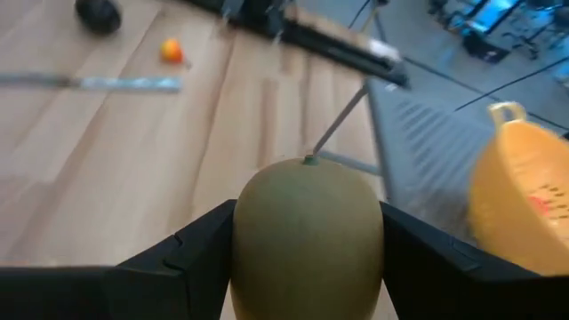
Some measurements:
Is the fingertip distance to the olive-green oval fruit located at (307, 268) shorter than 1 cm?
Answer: nope
